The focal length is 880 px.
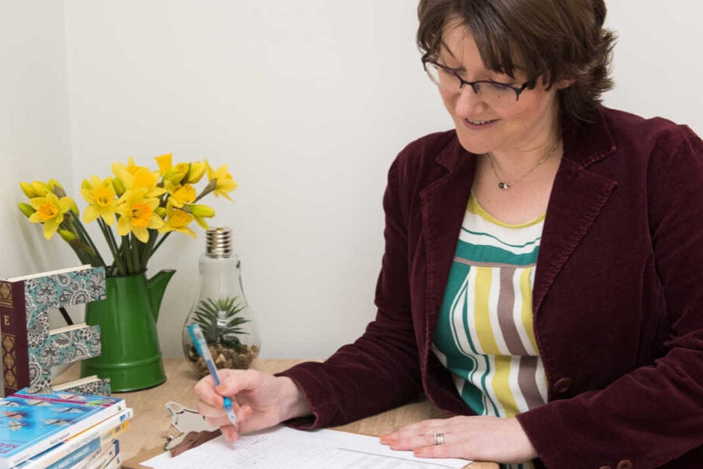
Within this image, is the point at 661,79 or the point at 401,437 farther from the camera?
the point at 661,79

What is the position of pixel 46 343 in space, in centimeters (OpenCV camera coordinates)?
(-49, 18, 141)

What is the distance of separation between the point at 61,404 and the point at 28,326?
23cm

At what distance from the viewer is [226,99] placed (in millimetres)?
1803

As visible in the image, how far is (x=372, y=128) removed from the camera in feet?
5.84

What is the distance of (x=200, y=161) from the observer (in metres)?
1.83

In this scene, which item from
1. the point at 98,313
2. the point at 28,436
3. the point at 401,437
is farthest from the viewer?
the point at 98,313

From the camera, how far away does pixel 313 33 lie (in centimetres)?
176

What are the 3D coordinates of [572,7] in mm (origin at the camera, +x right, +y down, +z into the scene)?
(319, -329, 1277)

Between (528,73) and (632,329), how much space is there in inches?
16.3

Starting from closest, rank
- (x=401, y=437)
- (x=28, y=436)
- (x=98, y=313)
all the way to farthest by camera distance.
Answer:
(x=28, y=436) → (x=401, y=437) → (x=98, y=313)

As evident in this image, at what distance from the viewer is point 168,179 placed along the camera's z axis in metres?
1.56

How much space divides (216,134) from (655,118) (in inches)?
34.1

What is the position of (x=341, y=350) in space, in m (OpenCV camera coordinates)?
(-0.02, 0.20, 1.53)

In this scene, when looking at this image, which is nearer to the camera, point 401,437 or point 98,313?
point 401,437

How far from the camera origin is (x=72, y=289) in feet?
4.78

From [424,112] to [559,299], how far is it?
1.89 ft

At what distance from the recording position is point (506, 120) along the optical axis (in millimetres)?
1327

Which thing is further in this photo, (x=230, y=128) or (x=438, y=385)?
(x=230, y=128)

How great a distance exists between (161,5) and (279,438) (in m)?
0.94

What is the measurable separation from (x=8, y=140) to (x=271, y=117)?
0.51m

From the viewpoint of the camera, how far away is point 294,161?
1.81m

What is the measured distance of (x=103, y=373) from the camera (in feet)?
5.22
